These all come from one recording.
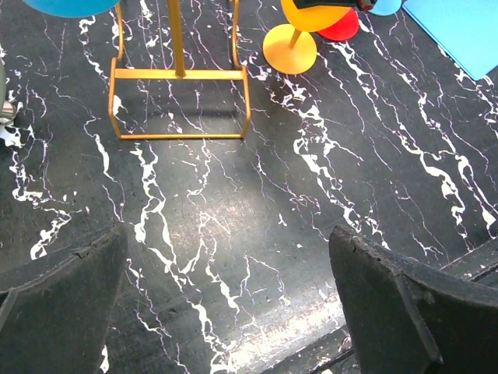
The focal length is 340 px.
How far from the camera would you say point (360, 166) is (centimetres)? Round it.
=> 43
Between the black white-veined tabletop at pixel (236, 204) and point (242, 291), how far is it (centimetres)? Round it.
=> 10
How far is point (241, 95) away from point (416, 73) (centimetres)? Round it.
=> 26
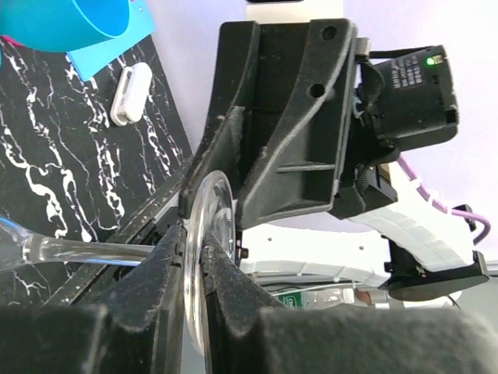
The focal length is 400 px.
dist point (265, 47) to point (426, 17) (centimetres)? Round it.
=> 51
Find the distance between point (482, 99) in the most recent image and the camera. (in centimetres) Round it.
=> 67
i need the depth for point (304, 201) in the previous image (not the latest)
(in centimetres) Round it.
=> 40
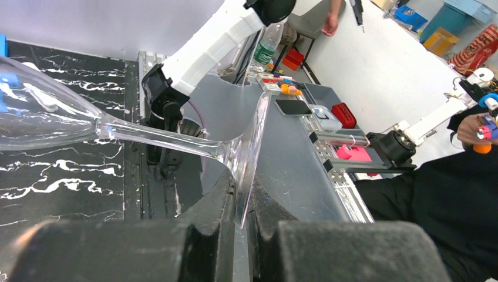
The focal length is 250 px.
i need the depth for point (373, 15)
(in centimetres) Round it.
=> 242
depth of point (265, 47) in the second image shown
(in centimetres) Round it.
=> 24
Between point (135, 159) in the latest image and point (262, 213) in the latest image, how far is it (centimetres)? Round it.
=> 49
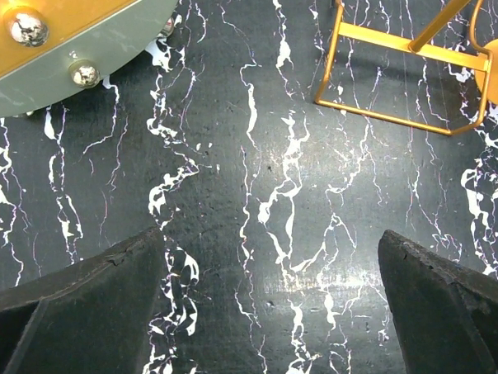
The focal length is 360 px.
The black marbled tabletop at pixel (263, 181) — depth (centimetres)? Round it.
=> 36
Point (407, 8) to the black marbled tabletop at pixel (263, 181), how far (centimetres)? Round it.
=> 24
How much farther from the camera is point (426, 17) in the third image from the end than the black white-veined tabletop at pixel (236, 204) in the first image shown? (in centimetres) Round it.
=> 25
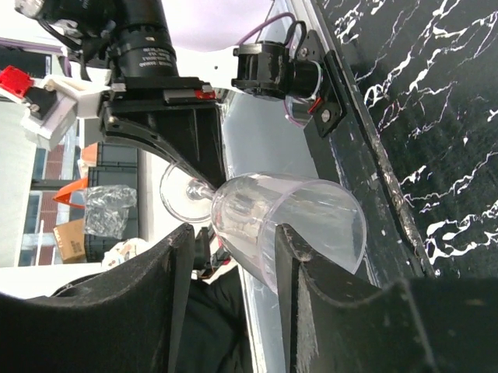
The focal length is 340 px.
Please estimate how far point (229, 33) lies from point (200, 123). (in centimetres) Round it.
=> 60
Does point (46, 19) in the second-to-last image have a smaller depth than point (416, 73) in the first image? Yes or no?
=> Yes.
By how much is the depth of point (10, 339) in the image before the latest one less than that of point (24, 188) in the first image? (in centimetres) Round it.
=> 29
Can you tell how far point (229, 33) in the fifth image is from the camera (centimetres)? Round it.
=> 83
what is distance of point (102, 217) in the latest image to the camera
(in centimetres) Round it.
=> 224
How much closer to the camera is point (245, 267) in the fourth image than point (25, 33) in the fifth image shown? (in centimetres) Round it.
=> 36
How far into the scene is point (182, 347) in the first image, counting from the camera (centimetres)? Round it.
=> 34
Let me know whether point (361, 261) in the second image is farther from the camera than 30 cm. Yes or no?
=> Yes.
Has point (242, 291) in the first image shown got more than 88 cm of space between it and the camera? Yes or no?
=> No.
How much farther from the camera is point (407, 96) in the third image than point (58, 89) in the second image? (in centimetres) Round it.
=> 165
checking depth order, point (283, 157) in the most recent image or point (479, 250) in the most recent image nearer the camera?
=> point (479, 250) in the most recent image
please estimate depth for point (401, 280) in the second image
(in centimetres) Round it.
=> 53
